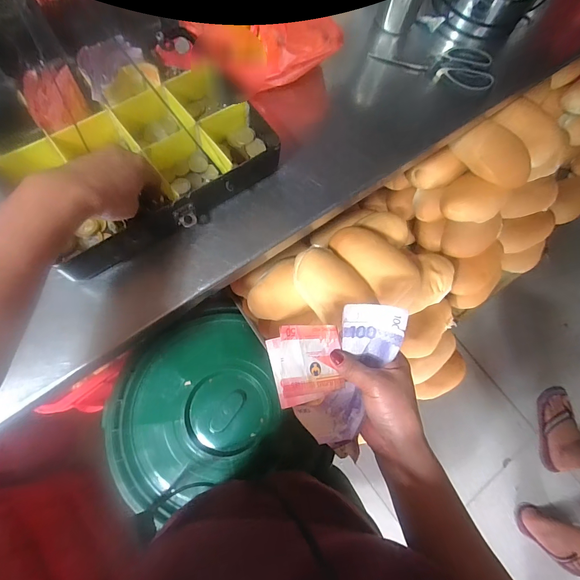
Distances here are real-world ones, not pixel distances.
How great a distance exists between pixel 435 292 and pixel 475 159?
0.792ft

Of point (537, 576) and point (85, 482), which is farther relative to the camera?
point (537, 576)

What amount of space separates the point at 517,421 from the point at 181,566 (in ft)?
4.21

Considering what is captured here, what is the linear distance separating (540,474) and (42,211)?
4.753ft

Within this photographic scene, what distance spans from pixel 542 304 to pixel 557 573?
948mm

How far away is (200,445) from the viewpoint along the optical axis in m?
0.63

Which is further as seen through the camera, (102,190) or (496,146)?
(496,146)

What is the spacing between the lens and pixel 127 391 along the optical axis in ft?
2.10

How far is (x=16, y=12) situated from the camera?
388 millimetres

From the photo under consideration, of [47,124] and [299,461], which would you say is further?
[299,461]

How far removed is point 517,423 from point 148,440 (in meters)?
1.15

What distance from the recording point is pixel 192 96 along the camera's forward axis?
473 mm

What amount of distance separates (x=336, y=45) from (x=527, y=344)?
3.914 ft

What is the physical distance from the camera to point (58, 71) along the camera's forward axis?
39.7 cm

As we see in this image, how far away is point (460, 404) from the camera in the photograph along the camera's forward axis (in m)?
1.16

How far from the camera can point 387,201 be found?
0.74m

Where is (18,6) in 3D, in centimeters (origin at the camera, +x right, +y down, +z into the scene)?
(-30.1, -31.3, 38.5)

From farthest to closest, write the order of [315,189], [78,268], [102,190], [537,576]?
1. [537,576]
2. [315,189]
3. [78,268]
4. [102,190]

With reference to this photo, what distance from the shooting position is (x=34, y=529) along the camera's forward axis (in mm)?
685

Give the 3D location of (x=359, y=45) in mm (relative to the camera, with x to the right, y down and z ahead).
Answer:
(122, -429, 611)

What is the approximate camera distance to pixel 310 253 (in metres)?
0.48

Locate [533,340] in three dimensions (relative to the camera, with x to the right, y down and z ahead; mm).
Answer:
(867, 181, 1217)

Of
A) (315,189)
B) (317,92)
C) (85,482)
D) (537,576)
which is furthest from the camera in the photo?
(537,576)
